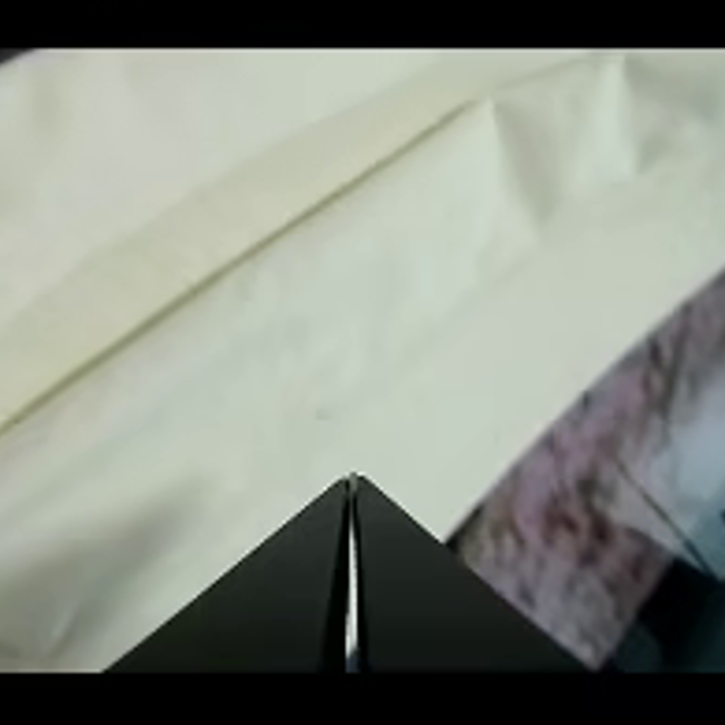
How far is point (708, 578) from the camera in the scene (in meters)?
0.50

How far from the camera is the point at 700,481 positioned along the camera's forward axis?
474 millimetres

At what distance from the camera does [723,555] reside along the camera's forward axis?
0.51m

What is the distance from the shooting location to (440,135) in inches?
11.56

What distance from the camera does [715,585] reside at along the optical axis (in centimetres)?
50.6

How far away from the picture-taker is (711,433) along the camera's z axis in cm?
47.2

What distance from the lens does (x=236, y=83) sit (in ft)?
0.78

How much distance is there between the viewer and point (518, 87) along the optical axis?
0.32 metres
